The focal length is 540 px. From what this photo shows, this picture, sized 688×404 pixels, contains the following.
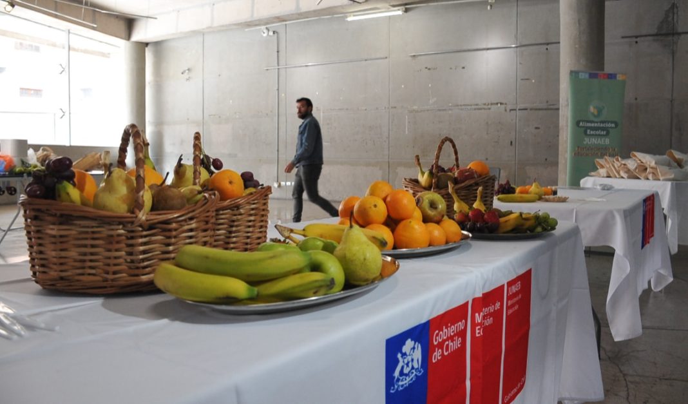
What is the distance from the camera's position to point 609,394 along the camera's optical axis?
231 centimetres

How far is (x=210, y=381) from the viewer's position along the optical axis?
1.99ft

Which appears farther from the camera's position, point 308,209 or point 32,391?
point 308,209

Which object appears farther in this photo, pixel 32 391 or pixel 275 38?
pixel 275 38

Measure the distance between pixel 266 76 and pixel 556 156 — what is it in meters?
5.70

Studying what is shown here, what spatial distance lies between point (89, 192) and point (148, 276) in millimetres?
217

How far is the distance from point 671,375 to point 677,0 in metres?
6.71

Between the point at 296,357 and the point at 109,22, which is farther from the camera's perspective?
the point at 109,22

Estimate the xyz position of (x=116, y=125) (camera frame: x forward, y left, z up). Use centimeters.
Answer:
(1251, 523, 175)

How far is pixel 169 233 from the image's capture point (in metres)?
0.96

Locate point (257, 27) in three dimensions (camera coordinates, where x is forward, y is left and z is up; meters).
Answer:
(10.85, 1.73, 3.49)

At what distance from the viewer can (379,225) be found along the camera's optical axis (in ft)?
4.24

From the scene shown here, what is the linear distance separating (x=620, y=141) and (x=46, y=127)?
34.1 feet

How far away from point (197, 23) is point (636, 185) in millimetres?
9041

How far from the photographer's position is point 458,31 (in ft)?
29.0

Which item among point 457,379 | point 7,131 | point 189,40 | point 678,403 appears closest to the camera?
point 457,379

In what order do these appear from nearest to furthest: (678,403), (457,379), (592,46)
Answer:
(457,379)
(678,403)
(592,46)

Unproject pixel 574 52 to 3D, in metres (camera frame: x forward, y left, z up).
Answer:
(6.82, -2.90, 1.88)

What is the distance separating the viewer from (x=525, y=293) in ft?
4.74

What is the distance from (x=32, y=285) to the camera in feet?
3.53

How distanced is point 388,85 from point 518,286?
846 centimetres

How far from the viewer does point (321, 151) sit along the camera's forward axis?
622 cm

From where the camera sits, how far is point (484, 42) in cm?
862
